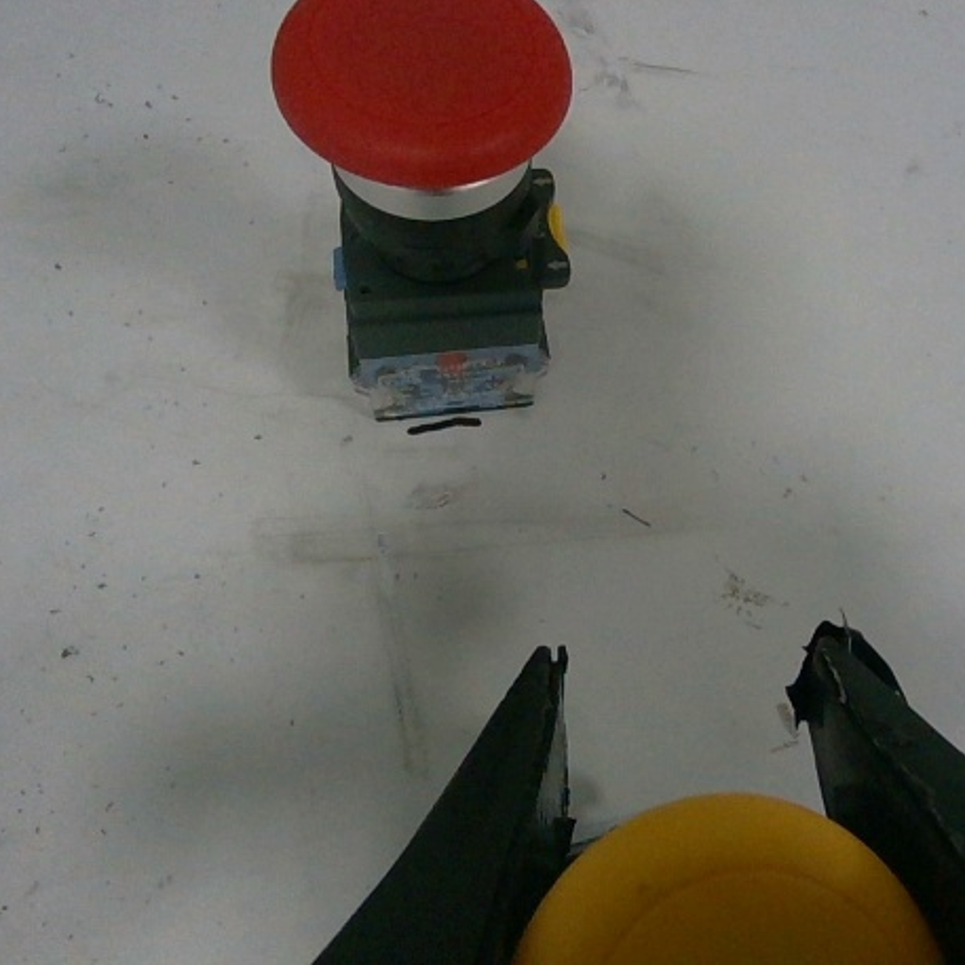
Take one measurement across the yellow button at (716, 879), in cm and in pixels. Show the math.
Actual span ≈ 2.9 cm
Edge pixels: (558, 879), (898, 879)
Span in pixels = 898 - 558 = 340 px
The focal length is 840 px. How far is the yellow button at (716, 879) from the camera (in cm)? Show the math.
Depth = focal length · actual span / span in pixels = 840 · 2.9 / 340 = 7.2 cm
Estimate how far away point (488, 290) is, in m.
0.14
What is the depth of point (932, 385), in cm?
18.7
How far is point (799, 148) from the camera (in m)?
0.21
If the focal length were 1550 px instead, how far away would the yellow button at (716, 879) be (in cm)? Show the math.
Depth = focal length · actual span / span in pixels = 1550 · 2.9 / 340 = 13.2 cm
